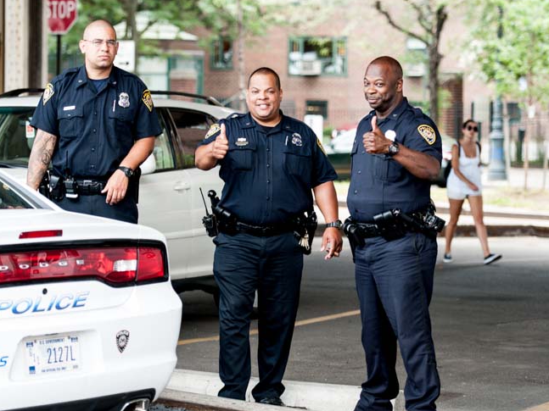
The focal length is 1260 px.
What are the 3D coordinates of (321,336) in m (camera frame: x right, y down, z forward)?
(0.36, 1.01, 9.72)

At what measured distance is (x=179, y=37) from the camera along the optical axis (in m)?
48.4

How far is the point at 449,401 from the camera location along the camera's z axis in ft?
24.1

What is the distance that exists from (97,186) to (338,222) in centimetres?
141

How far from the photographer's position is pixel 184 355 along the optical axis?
28.7 feet

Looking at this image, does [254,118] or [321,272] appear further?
[321,272]

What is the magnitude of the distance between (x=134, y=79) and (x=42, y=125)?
1.93ft

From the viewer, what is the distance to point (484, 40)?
36.7m

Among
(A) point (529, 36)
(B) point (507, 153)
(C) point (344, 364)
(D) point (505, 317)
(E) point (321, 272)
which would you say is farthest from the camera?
(B) point (507, 153)

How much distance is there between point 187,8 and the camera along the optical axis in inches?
1802

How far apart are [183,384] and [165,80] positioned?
48.5 m

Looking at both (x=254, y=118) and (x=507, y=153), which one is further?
(x=507, y=153)

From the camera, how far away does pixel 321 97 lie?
5571 centimetres

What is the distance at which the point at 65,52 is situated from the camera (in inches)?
1944

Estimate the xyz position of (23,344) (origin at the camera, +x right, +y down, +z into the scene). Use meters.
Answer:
(-0.98, 0.54, 4.90)

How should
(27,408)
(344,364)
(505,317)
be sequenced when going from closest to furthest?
(27,408) → (344,364) → (505,317)

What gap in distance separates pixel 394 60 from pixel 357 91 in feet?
163

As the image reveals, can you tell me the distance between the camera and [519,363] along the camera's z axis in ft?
28.4

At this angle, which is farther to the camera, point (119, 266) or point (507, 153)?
point (507, 153)

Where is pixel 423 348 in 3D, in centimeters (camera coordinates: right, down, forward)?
(72, 69, 608)

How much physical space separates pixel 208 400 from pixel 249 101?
5.01 ft

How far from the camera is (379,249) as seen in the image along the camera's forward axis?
614 centimetres

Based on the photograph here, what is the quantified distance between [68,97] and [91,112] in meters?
0.15
